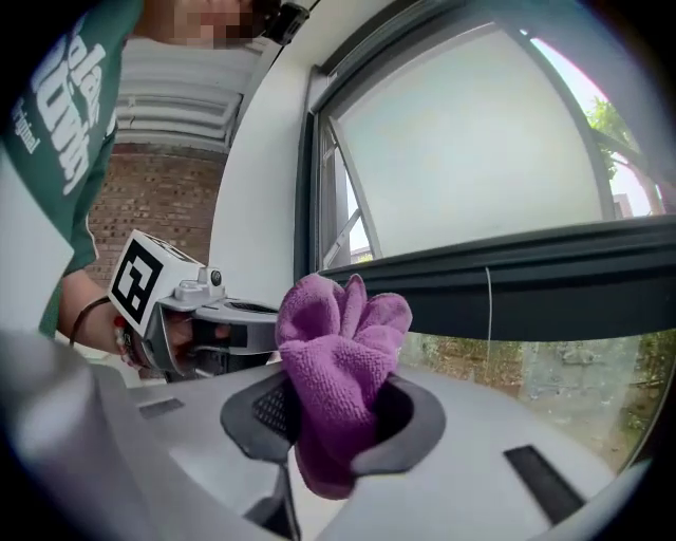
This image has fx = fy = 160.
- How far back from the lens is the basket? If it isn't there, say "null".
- null
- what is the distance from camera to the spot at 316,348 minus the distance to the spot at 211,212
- About -103.7 cm
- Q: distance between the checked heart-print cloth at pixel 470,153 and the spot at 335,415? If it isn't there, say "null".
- null
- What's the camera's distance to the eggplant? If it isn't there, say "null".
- null
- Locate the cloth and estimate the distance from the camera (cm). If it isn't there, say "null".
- 338,370, 6.1 cm
